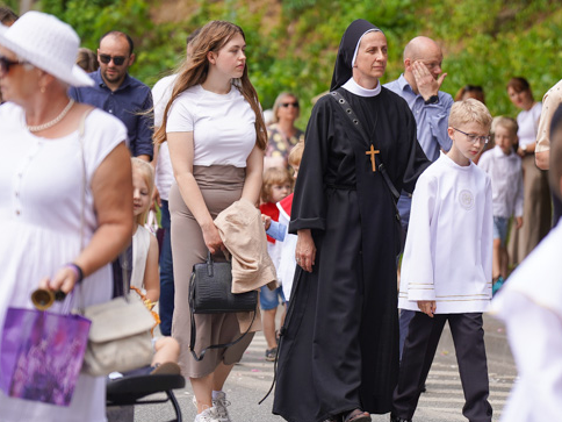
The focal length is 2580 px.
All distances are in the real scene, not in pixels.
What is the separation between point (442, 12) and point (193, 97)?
24.5 meters

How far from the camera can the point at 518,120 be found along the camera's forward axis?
2851 centimetres

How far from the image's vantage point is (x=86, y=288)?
318 inches

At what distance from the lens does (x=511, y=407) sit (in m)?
6.39

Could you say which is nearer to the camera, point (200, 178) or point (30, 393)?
point (30, 393)

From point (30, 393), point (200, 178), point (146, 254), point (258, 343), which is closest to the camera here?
point (30, 393)

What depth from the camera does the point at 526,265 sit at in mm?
6303

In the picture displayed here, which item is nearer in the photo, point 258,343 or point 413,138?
point 413,138

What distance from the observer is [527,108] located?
93.7ft

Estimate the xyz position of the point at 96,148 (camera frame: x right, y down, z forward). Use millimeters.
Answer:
(-571, -194, 8029)

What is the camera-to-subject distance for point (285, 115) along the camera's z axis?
25.4 metres

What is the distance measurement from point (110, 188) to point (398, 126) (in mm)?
6783

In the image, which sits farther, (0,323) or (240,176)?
(240,176)

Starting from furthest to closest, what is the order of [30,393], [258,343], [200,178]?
1. [258,343]
2. [200,178]
3. [30,393]

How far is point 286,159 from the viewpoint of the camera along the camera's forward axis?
23.7 meters

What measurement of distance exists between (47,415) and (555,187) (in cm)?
200

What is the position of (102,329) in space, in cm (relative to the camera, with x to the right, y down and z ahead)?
(-54, 36, 787)

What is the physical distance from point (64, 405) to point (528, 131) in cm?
2087

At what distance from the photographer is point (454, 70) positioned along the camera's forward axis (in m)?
34.8

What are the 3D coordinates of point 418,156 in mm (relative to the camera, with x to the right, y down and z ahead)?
(788, -313, 14798)

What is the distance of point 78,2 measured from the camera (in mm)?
45968

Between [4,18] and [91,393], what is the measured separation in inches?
121

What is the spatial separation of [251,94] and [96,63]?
9.36 metres
